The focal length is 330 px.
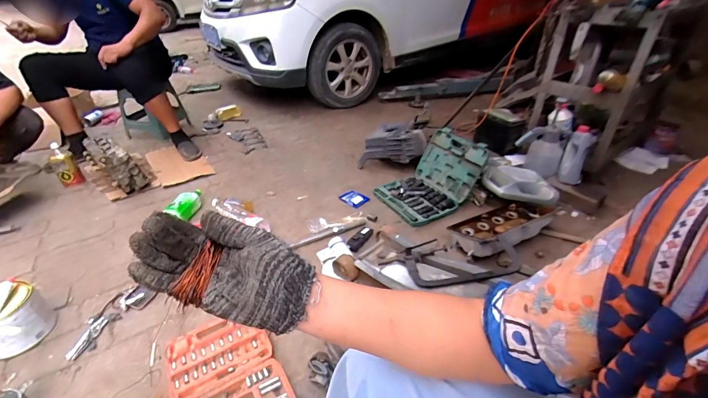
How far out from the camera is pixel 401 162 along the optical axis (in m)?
1.695

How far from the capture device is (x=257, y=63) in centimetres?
219.1

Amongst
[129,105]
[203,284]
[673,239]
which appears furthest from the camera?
[129,105]

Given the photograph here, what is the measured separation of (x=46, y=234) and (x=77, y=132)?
28.87 inches

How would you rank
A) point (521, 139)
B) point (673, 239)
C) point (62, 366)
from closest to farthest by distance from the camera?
point (673, 239) → point (62, 366) → point (521, 139)

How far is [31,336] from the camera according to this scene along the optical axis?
90.9 centimetres

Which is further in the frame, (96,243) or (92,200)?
(92,200)

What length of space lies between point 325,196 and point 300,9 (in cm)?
124.1

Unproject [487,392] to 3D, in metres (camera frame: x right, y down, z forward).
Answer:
(0.142, 0.206, 0.356)

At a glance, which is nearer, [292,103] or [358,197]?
[358,197]

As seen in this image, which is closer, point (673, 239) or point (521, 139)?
point (673, 239)

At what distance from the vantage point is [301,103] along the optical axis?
7.999 feet

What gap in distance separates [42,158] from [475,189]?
228.6 centimetres

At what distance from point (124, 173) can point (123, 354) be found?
86.5 centimetres

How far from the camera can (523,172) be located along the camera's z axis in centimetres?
146.9

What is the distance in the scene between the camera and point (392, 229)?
1.214 metres

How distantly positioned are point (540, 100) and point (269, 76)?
158.9 cm

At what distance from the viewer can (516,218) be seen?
1313 millimetres

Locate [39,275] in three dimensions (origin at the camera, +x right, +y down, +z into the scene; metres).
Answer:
(-1.087, 0.263, 1.152)

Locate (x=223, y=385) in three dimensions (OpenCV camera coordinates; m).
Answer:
(-0.321, 0.461, 0.821)

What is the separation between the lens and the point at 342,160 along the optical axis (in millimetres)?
1816

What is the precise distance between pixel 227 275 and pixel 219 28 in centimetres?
249.8

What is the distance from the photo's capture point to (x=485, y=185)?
1448mm
